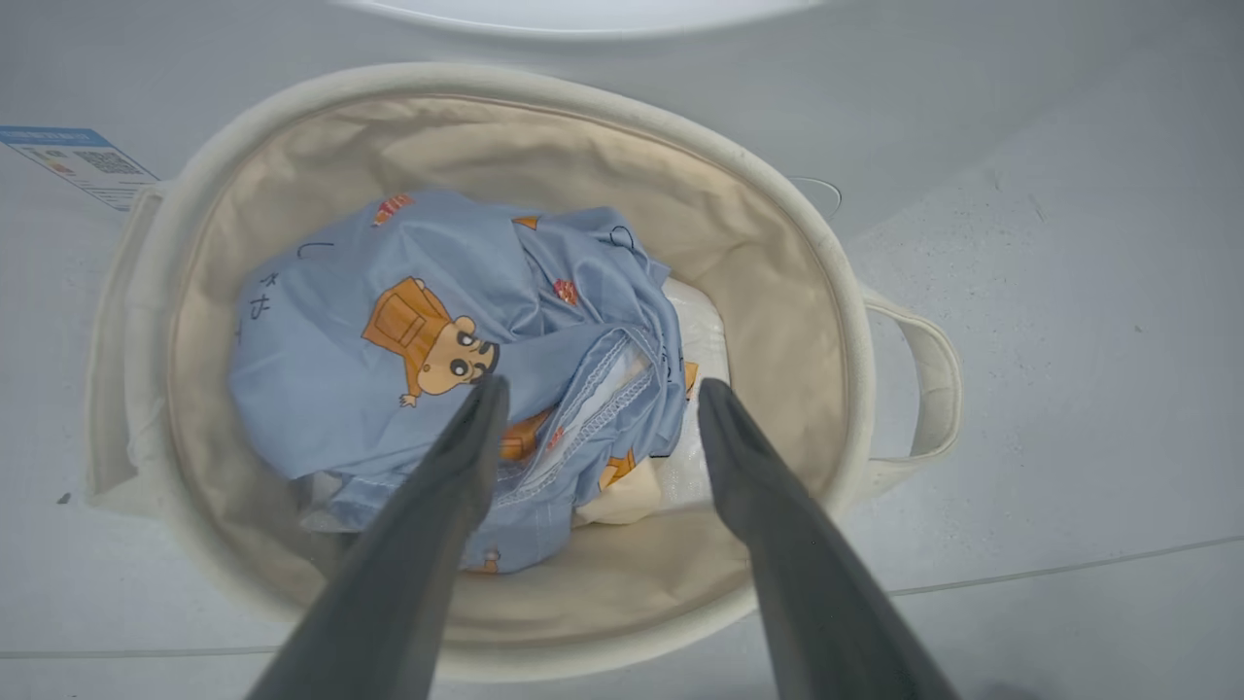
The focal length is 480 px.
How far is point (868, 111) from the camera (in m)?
0.246
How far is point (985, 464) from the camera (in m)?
0.464
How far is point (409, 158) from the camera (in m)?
0.245
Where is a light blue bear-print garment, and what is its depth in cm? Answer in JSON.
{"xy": [447, 290], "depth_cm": 17.8}
